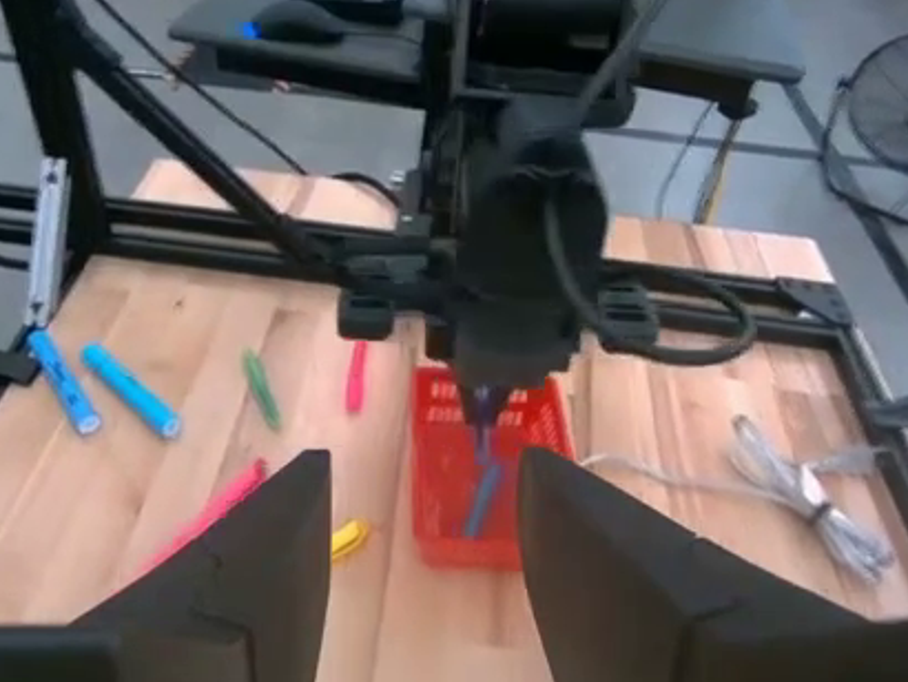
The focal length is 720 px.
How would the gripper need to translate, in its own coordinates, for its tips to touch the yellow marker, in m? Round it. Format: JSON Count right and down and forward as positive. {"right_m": -0.02, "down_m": 0.24, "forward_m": 0.34}
